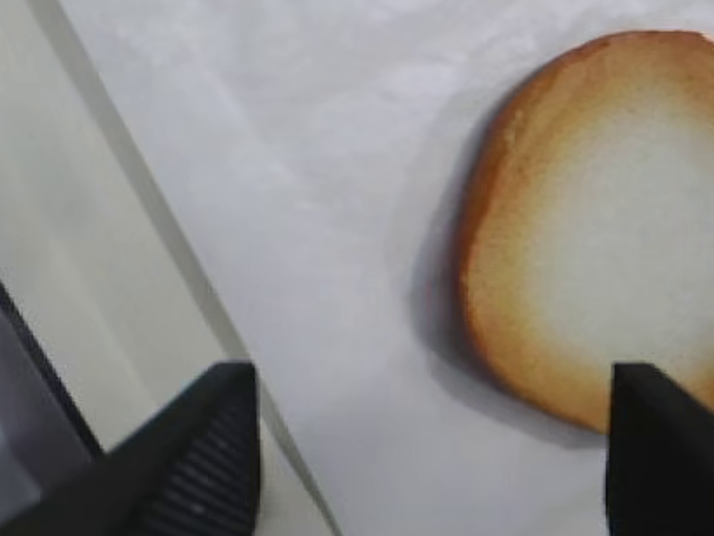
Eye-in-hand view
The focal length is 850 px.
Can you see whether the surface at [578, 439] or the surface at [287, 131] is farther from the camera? surface at [578, 439]
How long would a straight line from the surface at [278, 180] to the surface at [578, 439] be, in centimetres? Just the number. 10.3
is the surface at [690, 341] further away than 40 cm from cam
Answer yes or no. no
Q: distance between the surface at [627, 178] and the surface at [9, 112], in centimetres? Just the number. 13.5
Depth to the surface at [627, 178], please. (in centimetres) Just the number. 19.5
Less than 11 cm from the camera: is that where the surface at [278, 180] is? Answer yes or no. no
